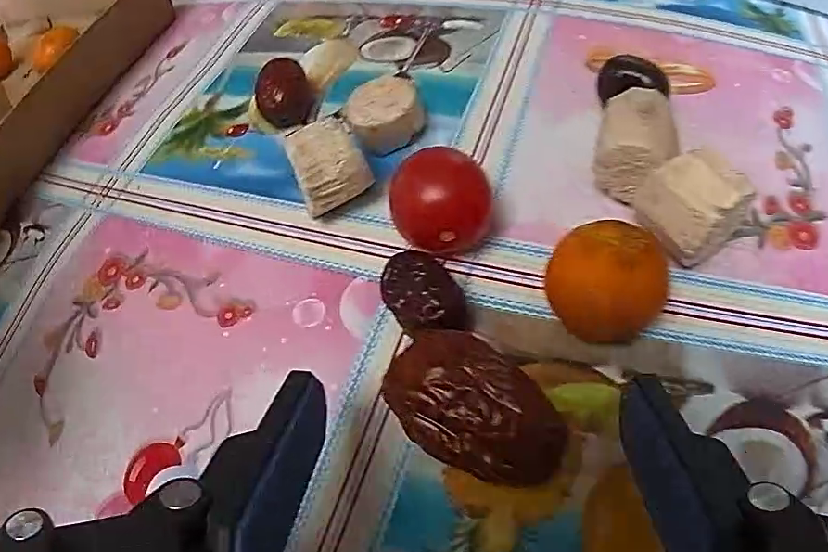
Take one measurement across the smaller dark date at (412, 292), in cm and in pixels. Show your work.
Real size ≈ 2.1 cm
Edges: (381, 295), (462, 289)
Apparent size = √((462 − 381)² + (295 − 289)²) = 81 px
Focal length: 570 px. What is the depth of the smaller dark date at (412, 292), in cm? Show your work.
Distance from the camera = focal length × real size / apparent size = 570 × 2.1 / 81 = 14.8 cm
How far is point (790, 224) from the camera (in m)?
0.167
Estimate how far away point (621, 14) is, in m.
0.247
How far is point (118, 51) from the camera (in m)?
0.242
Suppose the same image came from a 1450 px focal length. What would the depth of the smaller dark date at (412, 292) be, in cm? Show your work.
Distance from the camera = focal length × real size / apparent size = 1450 × 2.1 / 81 = 37.6 cm
